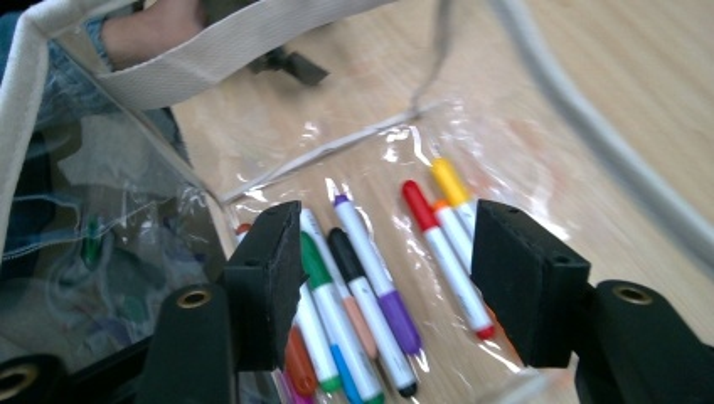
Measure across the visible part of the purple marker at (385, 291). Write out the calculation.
True span ≈ 13.5 cm
Edges: (338, 195), (415, 352)
Span in the image = √((415 − 338)² + (352 − 195)²) = 175 px
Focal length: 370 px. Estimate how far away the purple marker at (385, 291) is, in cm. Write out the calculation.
Depth = focal length × true span ÷ span in the image = 370 × 13.5 ÷ 175 = 28.5 cm
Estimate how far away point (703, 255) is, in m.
0.087
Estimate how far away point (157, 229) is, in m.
0.335
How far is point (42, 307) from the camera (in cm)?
28.1
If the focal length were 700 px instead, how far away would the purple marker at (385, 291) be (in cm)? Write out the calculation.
Depth = focal length × true span ÷ span in the image = 700 × 13.5 ÷ 175 = 54.0 cm
